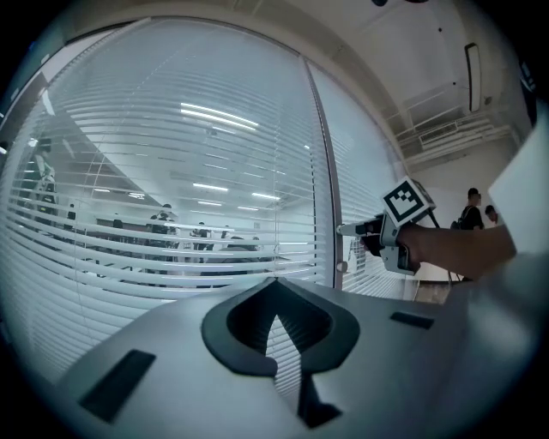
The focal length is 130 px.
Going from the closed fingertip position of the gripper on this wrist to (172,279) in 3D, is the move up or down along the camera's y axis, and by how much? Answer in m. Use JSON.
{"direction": "down", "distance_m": 0.038}

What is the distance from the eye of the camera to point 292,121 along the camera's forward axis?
0.316 metres

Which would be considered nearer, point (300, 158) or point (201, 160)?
point (201, 160)

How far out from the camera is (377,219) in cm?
19.4

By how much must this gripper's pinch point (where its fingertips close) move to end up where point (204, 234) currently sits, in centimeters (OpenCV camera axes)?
(-12.0, -2.8, 8.1)

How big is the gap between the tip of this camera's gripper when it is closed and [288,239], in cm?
15.4

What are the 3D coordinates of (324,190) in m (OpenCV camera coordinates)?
(0.133, -0.074, 0.328)

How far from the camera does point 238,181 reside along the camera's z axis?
22.7 cm

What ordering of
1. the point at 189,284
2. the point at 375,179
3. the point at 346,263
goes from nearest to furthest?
the point at 189,284 → the point at 346,263 → the point at 375,179

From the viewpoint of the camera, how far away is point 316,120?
0.370 meters

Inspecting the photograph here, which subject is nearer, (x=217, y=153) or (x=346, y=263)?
(x=217, y=153)

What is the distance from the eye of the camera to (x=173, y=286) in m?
0.154

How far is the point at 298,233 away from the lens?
0.275 m

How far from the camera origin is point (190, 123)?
186 mm

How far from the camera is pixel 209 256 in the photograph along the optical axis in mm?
188

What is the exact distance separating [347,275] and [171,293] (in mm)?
424

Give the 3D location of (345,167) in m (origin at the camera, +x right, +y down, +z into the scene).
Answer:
(0.244, -0.177, 0.401)

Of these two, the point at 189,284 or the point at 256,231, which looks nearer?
the point at 189,284

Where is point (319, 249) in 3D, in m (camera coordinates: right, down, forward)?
(0.107, 0.074, 0.295)

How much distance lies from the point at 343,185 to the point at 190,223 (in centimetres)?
41.6

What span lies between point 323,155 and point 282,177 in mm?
177

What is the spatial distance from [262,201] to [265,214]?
26 millimetres

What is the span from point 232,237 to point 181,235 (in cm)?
8.2

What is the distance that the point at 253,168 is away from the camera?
243 millimetres

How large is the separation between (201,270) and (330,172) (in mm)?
381

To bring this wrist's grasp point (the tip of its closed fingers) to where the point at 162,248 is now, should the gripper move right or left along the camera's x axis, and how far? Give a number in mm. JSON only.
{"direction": "left", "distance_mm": 173}

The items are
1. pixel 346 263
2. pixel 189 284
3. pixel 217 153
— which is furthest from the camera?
pixel 346 263
